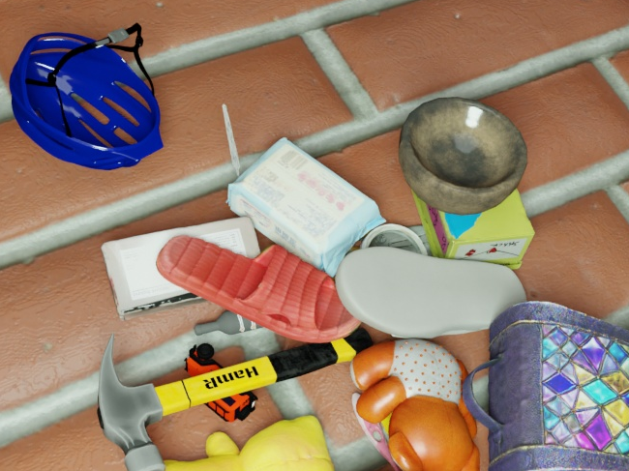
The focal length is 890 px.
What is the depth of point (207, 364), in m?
1.00
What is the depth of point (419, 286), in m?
1.06
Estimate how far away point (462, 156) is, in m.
1.08
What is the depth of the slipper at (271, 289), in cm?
103.3
